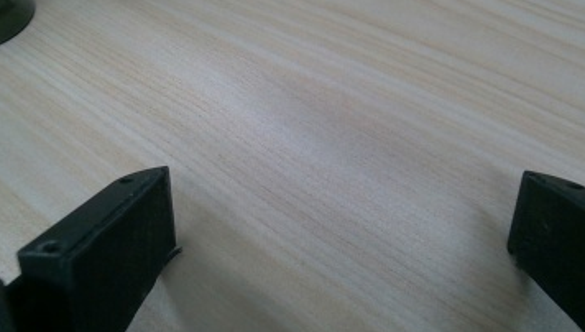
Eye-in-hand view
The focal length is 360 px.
The picture puts point x=179, y=230 at a depth of 10.2 centimeters.
The estimated depth of point x=454, y=306 from the camera is 9.0 centimeters.
The segment joining point x=528, y=211 and point x=179, y=230 has a length of 8.7 centimeters.
